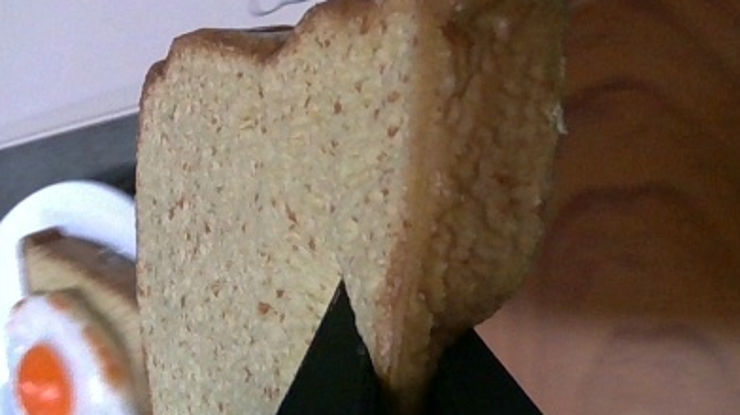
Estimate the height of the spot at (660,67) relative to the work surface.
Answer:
0.0cm
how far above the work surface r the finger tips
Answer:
16.8cm
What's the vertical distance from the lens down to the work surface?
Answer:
25.3cm
